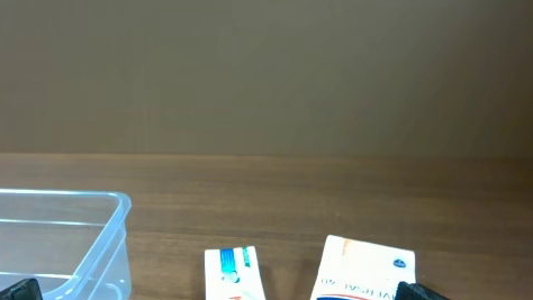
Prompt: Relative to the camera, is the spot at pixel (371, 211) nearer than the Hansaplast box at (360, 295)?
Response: no

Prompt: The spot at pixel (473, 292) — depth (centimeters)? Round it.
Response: approx. 36 centimeters

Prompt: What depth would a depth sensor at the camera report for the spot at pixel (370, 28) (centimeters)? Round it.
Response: approx. 56 centimeters

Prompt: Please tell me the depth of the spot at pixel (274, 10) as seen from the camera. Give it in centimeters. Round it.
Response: approx. 54 centimeters

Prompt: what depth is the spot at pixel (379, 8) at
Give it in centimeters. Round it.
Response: approx. 55 centimeters

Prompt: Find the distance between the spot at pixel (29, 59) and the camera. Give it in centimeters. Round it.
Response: approx. 57 centimeters

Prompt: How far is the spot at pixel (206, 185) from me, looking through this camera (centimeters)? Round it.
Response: approx. 54 centimeters

